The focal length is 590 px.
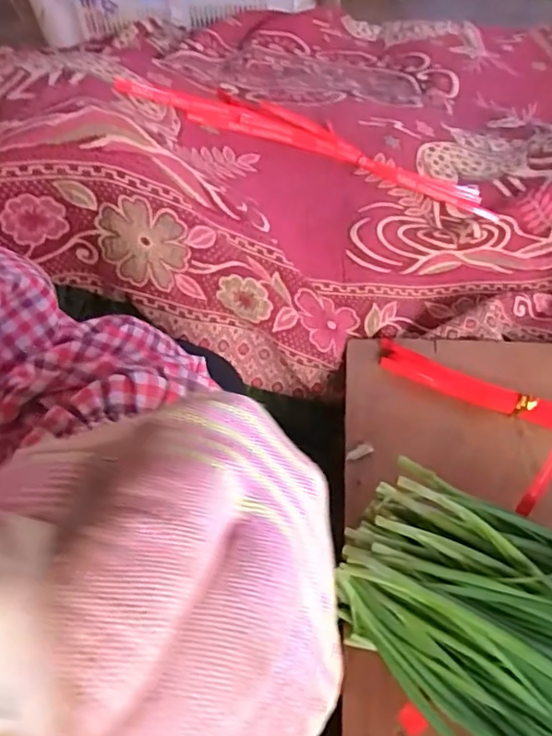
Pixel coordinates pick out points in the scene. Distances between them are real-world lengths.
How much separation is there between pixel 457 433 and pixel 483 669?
0.245 meters

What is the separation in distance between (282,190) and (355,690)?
1.785 ft

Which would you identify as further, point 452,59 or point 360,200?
point 452,59

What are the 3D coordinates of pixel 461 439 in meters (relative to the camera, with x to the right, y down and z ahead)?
(0.188, 0.072, 0.586)

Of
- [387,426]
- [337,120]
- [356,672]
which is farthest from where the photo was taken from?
[337,120]

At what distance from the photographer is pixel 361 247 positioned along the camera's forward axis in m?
0.692

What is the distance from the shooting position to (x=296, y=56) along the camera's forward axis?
3.797ft

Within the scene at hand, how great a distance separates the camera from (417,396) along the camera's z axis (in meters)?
0.613

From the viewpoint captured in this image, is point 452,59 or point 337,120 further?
point 452,59

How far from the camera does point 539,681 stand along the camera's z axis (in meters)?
0.374

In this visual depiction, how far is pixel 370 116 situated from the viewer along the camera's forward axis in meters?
0.799

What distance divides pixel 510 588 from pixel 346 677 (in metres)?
0.149

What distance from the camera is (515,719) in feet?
1.263

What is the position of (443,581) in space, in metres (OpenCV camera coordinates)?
(0.117, 0.147, 0.402)

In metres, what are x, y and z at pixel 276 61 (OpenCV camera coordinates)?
(0.004, -0.583, 1.131)

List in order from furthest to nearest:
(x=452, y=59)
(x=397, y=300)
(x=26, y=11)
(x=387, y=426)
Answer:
(x=26, y=11) → (x=452, y=59) → (x=397, y=300) → (x=387, y=426)

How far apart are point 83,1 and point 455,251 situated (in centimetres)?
99.8

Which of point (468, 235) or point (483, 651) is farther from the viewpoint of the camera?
point (468, 235)

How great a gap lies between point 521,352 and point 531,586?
0.311m

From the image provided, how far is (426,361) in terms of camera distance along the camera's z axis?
0.620m

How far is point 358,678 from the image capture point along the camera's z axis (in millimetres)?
447

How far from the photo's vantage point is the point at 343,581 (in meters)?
0.433

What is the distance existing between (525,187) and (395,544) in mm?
562
